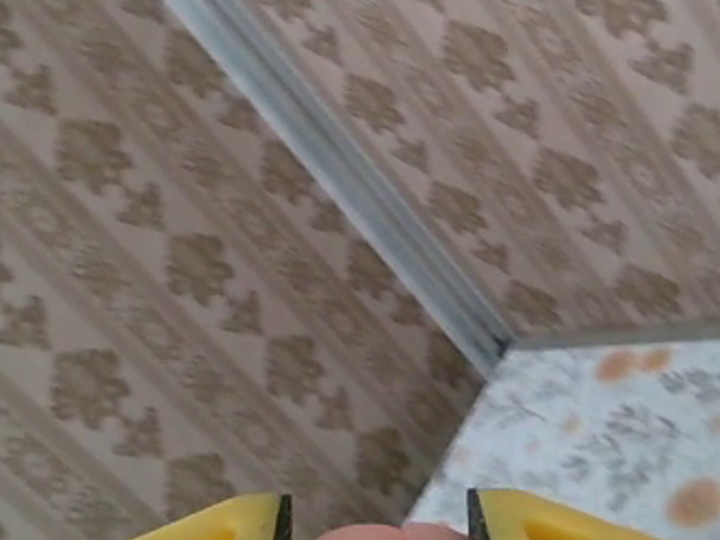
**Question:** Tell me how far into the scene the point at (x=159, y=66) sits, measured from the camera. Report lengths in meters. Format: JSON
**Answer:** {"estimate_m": 0.769}

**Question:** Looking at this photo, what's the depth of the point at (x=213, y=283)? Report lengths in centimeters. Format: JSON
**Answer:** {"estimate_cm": 77.9}

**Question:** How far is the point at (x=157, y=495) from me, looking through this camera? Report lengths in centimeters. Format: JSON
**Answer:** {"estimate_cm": 73.0}

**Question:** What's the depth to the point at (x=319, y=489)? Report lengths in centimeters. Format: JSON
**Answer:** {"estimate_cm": 82.1}

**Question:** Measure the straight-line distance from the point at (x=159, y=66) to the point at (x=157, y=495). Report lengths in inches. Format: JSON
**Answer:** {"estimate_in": 14.9}

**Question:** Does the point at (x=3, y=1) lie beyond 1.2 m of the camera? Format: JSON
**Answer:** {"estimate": false}

